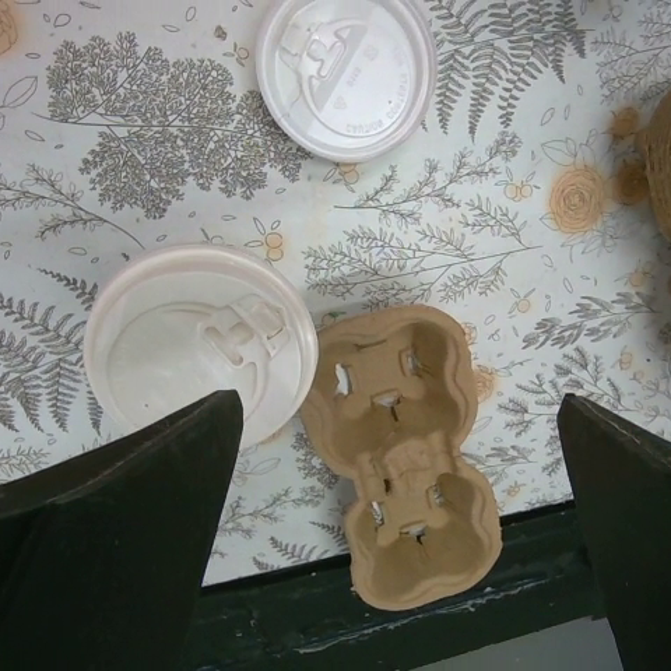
Does the TCP fall short of the white lid near (347, 69) after 0.1 metres along its heading?
(A) No (B) Yes

(B) Yes

How far is the white lid near (347, 69) laterally from where the fingertips are?
(A) right: 0.031 metres (B) left: 0.031 metres

(B) left: 0.031 metres

Please estimate the fingertips' distance from the brown pulp cup carrier near (390, 408).
(A) 0.091 metres (B) 0.217 metres (C) 0.141 metres

(B) 0.217 metres

